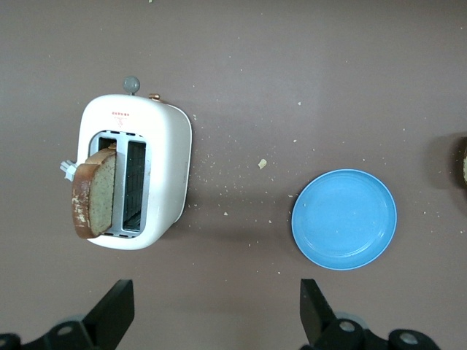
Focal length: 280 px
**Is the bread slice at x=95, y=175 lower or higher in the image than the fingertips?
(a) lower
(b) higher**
(b) higher

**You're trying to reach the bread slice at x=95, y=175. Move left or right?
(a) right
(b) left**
(b) left

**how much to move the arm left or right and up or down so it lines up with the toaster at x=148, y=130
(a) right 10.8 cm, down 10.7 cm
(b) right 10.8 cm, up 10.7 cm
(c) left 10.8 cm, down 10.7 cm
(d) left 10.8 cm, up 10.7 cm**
(d) left 10.8 cm, up 10.7 cm

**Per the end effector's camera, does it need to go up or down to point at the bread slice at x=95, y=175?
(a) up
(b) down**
(a) up

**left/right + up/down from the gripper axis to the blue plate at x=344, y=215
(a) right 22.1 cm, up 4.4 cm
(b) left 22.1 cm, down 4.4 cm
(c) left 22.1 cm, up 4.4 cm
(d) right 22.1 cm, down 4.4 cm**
(d) right 22.1 cm, down 4.4 cm

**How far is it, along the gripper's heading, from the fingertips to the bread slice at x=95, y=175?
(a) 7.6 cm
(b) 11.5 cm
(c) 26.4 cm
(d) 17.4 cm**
(d) 17.4 cm

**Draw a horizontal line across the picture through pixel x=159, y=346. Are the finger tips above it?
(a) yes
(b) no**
(a) yes

